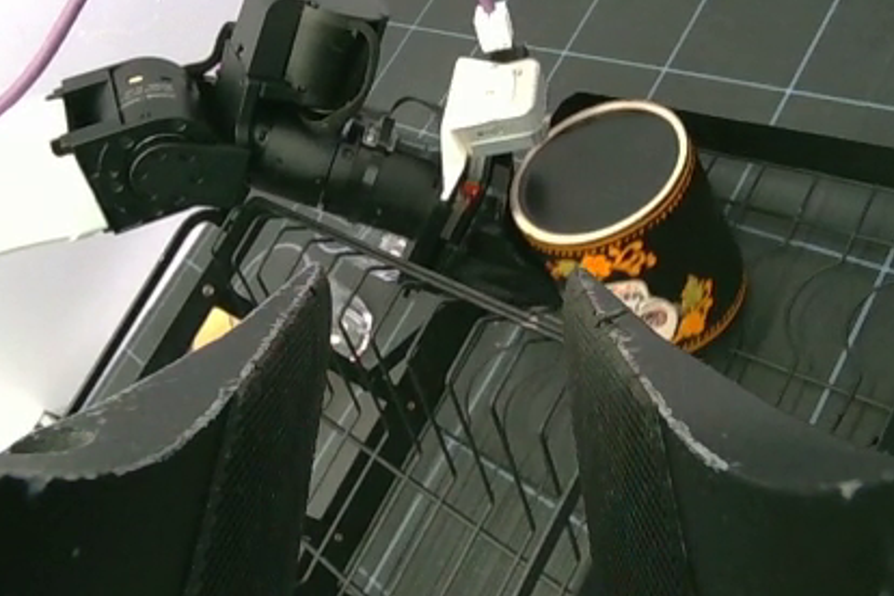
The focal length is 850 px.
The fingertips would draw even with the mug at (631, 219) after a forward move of 17.3 centimeters.
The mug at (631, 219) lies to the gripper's right.
